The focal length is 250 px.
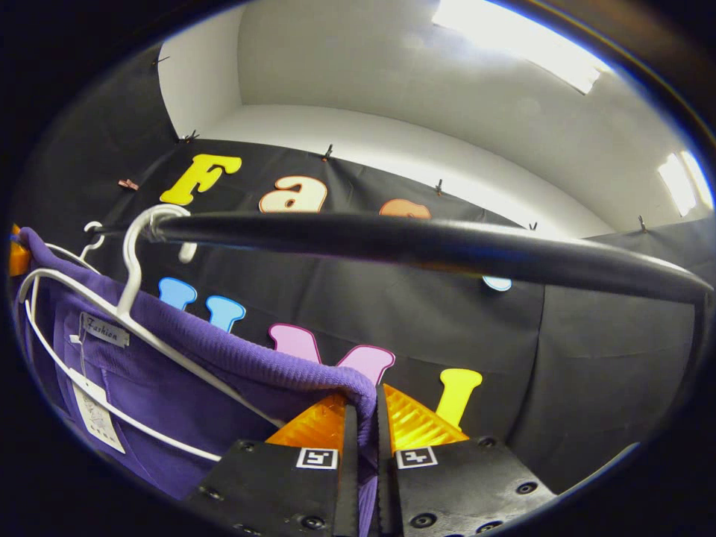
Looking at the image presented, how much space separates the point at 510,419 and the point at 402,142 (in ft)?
5.86

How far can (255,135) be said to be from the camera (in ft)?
4.24

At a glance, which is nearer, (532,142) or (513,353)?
(513,353)

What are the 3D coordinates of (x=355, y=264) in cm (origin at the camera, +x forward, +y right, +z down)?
(68.7, -0.8, -1.3)

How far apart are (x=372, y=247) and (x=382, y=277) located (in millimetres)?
615

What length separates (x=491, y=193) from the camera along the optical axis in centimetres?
124.9

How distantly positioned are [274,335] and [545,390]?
94.1 centimetres

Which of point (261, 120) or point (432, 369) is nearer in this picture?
point (432, 369)

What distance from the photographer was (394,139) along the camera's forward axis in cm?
140.5

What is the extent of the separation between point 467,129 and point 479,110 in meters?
0.23

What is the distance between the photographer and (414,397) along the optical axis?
0.53 meters

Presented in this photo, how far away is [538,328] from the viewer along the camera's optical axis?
700 mm

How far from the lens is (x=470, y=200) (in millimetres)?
984

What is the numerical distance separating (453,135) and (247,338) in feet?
6.51

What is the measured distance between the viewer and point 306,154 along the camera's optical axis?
2.835ft

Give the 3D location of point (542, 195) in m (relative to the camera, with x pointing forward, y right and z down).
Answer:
(1.386, 1.444, -0.670)

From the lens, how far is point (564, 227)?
125.6 cm

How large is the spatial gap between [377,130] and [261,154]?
1.02m

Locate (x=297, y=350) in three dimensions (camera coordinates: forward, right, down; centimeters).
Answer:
(54.0, -14.8, 22.5)

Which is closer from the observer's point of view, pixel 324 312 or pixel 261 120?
pixel 324 312

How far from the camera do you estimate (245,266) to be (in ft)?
2.06
